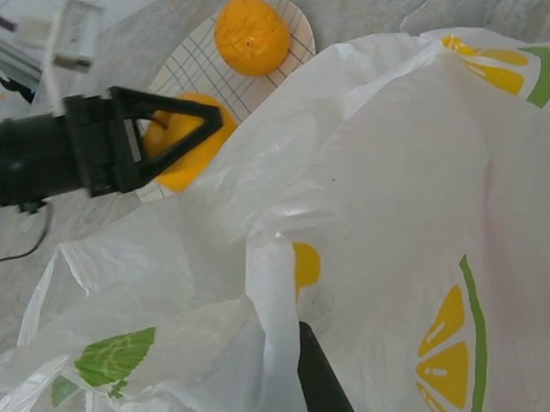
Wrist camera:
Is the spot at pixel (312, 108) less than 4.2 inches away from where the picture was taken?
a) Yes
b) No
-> b)
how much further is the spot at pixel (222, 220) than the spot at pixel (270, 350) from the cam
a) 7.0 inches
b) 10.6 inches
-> a)
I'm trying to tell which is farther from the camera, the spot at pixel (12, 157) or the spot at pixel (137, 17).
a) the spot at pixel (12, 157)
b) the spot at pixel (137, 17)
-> b)
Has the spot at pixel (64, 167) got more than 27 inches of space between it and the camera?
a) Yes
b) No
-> b)
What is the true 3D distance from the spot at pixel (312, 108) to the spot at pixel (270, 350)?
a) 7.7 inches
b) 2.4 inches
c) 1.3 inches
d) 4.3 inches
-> a)
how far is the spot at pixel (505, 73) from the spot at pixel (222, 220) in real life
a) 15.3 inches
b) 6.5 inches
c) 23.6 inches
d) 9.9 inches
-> b)
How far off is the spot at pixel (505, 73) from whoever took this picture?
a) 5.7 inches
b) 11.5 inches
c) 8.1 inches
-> c)
